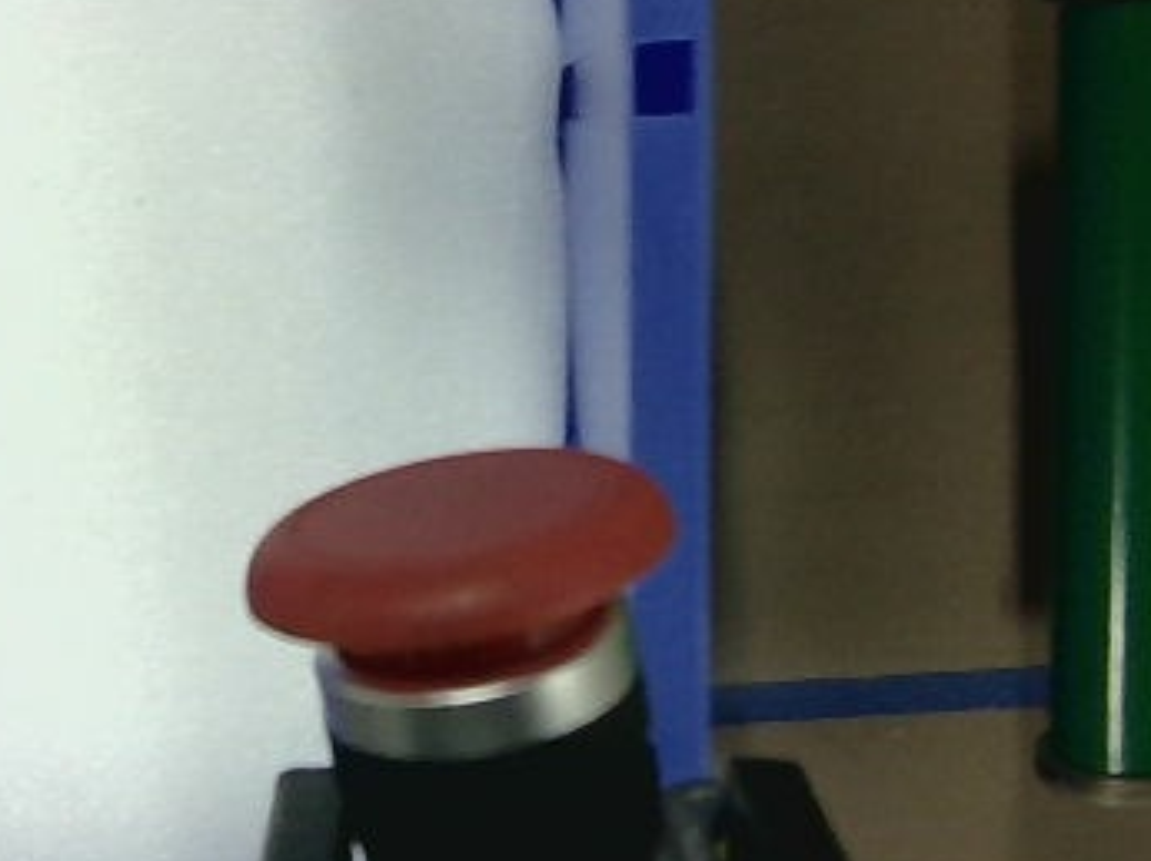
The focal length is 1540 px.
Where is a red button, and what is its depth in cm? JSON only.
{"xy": [474, 563], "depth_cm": 13.8}
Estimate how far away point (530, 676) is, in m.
0.137
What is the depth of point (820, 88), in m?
0.351
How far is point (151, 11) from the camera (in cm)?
32.1
